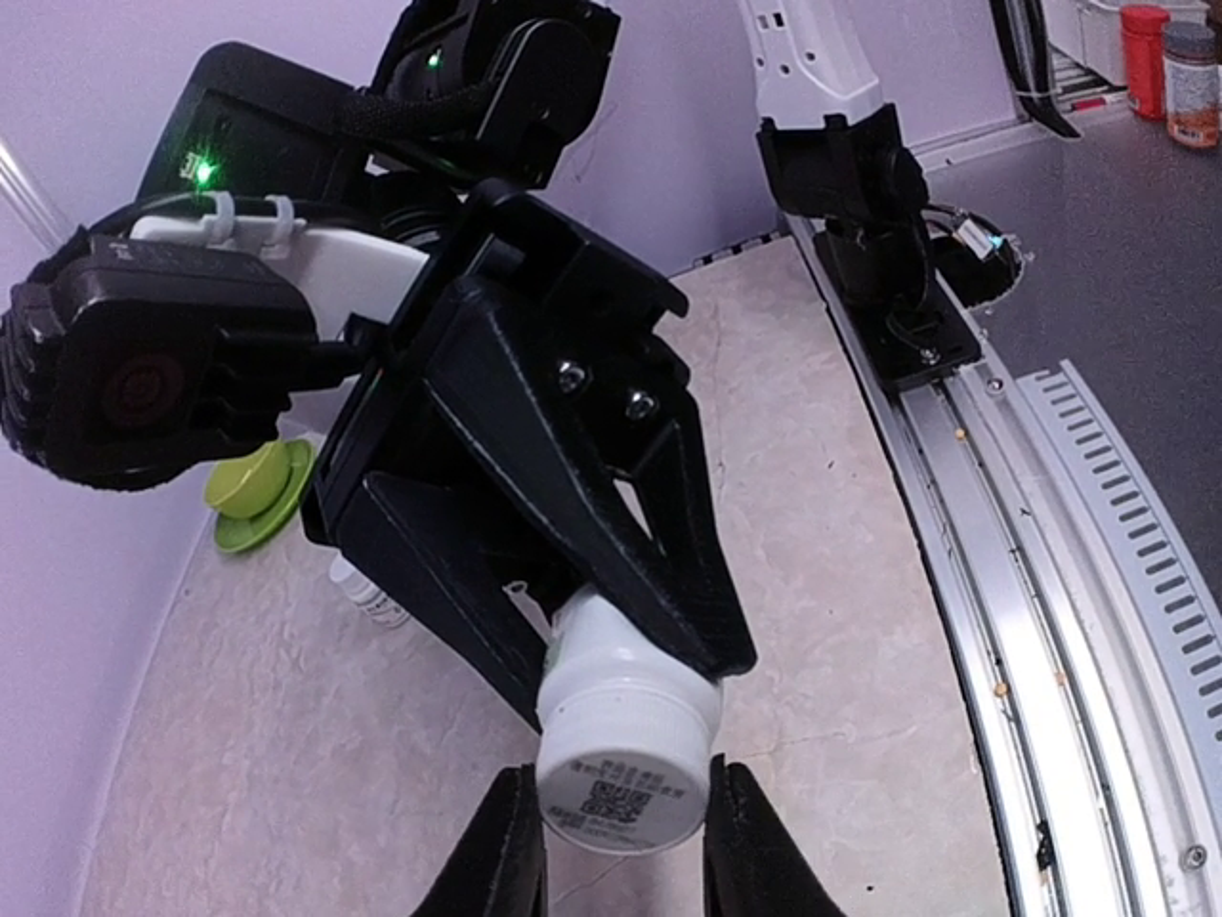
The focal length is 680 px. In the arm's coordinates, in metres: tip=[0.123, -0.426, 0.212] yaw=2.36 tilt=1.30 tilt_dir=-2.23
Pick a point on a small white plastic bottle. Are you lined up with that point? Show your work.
Small white plastic bottle: at (625, 734)
Going straight down, the gripper lands at: (621, 793)
Offset right in the image ≈ 0.007 m
Offset up in the image ≈ 0.003 m
Image right, in the arm's axes = (cos(yaw), sin(yaw)) = (cos(2.36), sin(2.36)) = (-0.710, 0.704)
Image up, in the arm's axes = (-sin(yaw), cos(yaw)) = (-0.704, -0.710)
Move = offset right × image right + offset up × image up = 0.007 × (-0.710, 0.704) + 0.003 × (-0.704, -0.710) = (-0.007, 0.003) m
New position = tip + move = (0.123, -0.426) + (-0.007, 0.003) = (0.116, -0.423) m
Distance to move = √((-0.007)² + 0.003²) = 0.008 m
Lined up (within 0.02 m)? 0.008 < 0.02, so yes
